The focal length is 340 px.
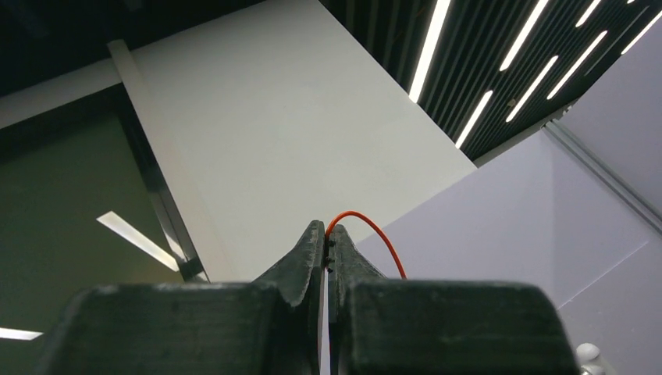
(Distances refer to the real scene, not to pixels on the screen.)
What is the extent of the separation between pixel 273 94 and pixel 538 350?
1.324 m

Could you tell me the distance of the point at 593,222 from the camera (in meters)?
0.820

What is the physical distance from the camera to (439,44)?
2454 millimetres

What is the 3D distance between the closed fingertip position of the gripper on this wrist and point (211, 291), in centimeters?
11.6

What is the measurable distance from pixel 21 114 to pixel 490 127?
3.871 metres

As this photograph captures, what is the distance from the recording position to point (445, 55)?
8.338 feet

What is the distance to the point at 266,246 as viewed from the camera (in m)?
1.004

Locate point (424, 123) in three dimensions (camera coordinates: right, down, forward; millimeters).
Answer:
(322, -229, 1158)

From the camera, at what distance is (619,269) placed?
2.511 ft

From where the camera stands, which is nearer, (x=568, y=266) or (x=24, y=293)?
(x=568, y=266)

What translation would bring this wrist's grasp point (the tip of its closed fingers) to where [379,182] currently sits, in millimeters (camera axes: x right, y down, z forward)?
(155, -40, 914)

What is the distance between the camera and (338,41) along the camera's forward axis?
1.391 metres

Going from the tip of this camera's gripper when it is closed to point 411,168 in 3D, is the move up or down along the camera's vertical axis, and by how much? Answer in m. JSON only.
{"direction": "up", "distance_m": 0.085}

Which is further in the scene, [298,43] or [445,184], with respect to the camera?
[298,43]

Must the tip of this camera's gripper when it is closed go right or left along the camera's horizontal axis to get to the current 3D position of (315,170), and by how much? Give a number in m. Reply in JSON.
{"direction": "left", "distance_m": 0.046}

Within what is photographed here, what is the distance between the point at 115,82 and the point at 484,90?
2876mm

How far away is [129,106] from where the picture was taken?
1441 mm

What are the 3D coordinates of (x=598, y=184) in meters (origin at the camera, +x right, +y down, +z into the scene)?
(0.695, -0.013, 0.865)

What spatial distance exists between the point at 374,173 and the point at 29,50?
156.5cm

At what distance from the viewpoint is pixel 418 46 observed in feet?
7.615

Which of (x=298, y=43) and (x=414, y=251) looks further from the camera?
(x=298, y=43)

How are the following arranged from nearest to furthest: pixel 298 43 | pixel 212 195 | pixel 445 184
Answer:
pixel 445 184, pixel 212 195, pixel 298 43

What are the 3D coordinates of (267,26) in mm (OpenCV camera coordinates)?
(-276, -714, 1468)

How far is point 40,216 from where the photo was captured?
4.248 ft

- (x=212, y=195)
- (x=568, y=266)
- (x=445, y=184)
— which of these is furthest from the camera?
(x=212, y=195)

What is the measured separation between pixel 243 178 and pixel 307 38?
690 mm

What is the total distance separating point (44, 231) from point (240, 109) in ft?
2.872
